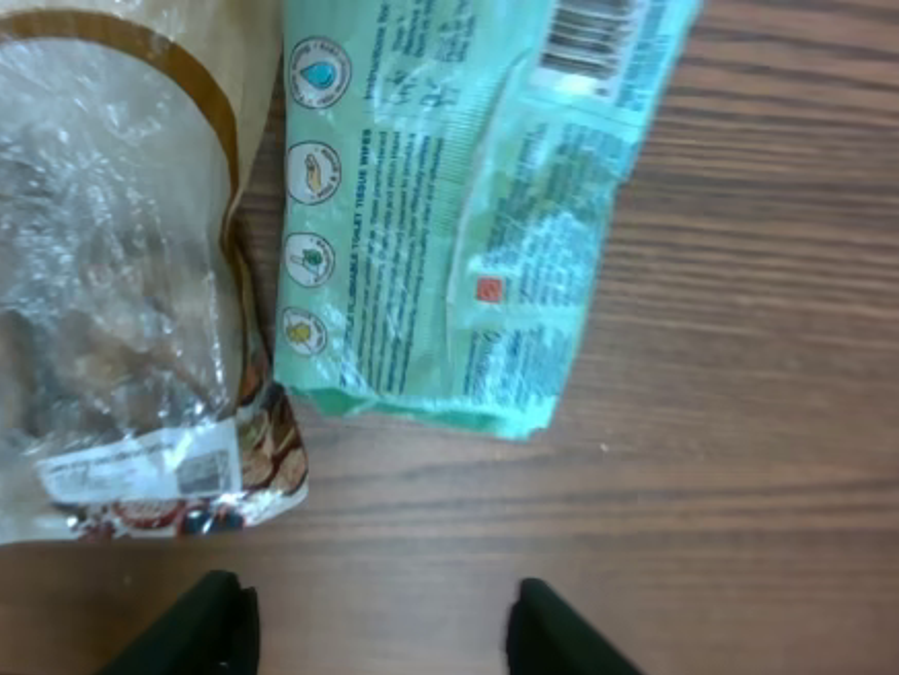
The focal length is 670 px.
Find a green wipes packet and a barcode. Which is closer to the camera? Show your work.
Green wipes packet: pixel (472, 101), depth: about 12.7 cm
Barcode: pixel (202, 472), depth: about 18.6 cm
Depths: 12.7 < 18.6
Answer: green wipes packet
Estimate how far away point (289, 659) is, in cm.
30.6
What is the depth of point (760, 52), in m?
0.138
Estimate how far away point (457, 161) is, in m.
0.134
